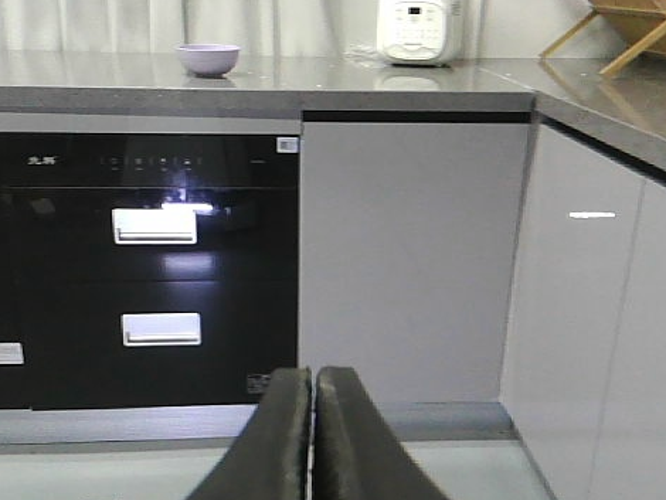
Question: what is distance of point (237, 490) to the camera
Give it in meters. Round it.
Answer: It's about 0.08 m away.

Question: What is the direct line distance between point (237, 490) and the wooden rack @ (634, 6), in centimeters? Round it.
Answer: Just about 177 cm.

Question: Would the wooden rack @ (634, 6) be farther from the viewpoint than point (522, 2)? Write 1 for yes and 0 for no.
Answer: 0

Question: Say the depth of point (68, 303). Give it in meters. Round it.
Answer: Around 1.41 m.

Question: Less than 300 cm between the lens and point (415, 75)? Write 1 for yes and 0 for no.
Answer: 1

